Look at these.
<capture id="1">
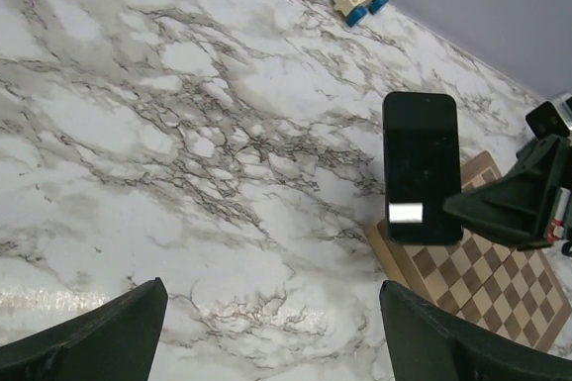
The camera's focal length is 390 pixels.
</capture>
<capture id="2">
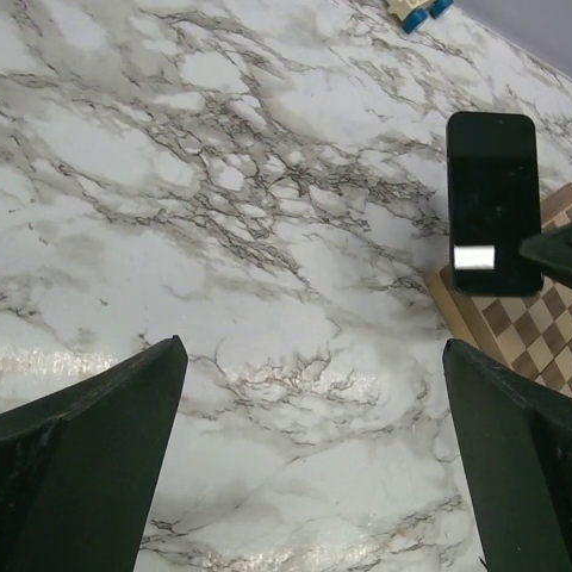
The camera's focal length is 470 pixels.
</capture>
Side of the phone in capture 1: right.
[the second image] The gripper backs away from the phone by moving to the left.
